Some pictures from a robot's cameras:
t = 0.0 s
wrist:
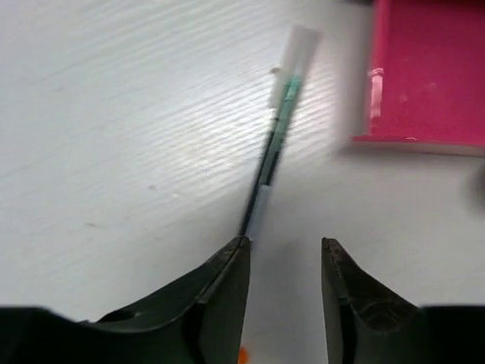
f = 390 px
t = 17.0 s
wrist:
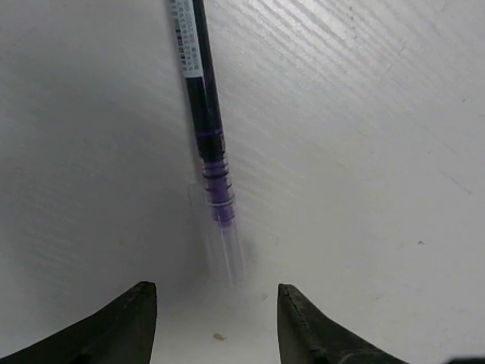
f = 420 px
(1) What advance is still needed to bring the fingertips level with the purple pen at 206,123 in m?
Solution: ~0.04 m
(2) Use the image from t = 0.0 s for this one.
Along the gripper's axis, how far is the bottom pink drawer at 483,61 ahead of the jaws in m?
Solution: ~0.10 m
